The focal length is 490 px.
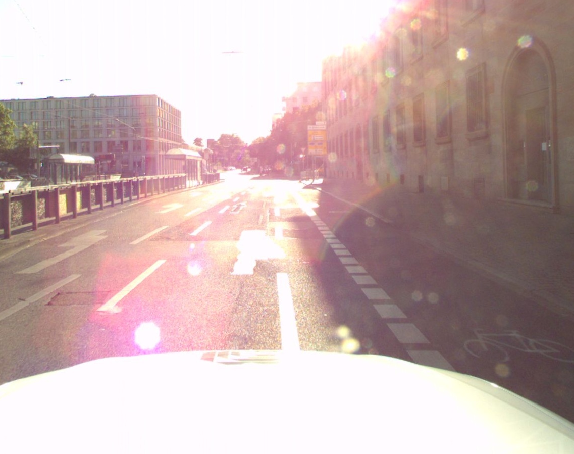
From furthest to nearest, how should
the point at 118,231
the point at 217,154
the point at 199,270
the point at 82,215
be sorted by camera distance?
the point at 217,154 → the point at 82,215 → the point at 118,231 → the point at 199,270

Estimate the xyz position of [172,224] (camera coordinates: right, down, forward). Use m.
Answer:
(-3.24, -0.06, 13.41)

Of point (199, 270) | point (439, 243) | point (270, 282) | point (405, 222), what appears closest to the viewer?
point (270, 282)

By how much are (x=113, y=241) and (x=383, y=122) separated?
24.4 m

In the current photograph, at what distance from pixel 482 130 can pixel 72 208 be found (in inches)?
529

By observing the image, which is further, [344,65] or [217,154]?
[217,154]

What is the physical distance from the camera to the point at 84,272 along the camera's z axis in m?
7.24

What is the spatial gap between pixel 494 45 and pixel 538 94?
273 centimetres

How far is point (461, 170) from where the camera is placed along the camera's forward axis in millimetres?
19249

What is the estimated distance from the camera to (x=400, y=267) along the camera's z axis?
7919mm

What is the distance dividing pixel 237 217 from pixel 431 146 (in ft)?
36.4

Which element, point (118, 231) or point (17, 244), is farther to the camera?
point (118, 231)

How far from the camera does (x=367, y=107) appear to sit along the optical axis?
36.4 meters

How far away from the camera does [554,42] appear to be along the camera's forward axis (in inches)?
495

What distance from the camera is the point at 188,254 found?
8910 mm

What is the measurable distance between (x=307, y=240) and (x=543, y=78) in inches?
326

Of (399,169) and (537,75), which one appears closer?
(537,75)

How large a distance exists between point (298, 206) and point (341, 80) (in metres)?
32.4

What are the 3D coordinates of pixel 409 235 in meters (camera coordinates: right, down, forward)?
(2.70, 0.14, 11.58)

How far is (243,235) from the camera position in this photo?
11.2 meters

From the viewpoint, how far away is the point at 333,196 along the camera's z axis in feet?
85.4

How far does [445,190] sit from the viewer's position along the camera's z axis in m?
21.1

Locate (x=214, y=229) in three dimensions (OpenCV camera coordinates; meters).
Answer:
(-1.92, 0.04, 12.52)
